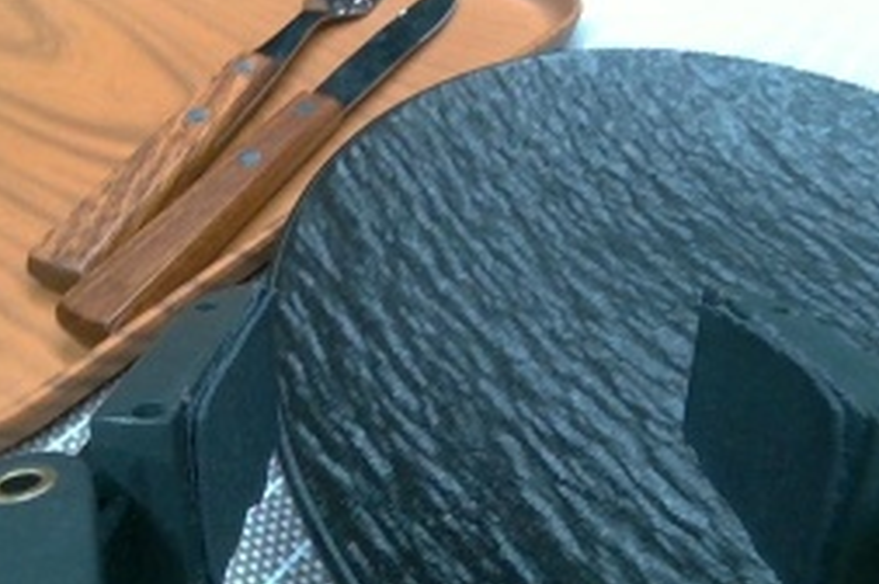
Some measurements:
Input: Swinging the camera left or right: which one points it more away from the knife at (175, 245)?
Output: right
Input: If the image is read out row by row starting from the top, is the knife at (175, 245) reached after the fork at (182, 147)?
Output: yes
Input: Would the dark round textured plate at (588, 185) appear on the left or right if this photo were shown unmirrored?
Output: right
Input: Pulling a blind down over this picture from the top, which disappears first: the fork at (182, 147) or the knife at (175, 245)?
Output: the fork
